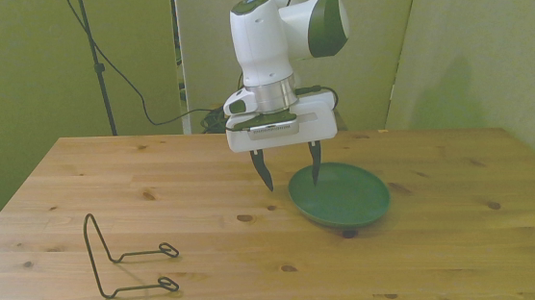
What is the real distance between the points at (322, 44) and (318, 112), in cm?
11.3
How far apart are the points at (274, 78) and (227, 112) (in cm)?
10.6
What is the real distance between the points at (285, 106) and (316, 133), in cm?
7.8
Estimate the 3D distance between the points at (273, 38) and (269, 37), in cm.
0.8
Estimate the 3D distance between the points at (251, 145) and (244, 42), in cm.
19.3
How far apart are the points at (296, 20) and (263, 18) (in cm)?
8.5
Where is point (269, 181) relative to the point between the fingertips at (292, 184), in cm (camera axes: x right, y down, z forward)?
-4.4, -0.6, -0.2
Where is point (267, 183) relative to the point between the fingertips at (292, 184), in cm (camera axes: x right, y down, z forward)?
-4.7, -0.2, 0.0
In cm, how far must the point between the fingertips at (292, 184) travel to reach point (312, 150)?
9.0
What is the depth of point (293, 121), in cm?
66.3
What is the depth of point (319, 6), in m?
0.615
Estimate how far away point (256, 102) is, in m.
0.636
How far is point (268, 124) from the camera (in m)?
0.677
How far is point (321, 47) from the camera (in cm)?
63.1
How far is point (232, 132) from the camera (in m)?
0.696
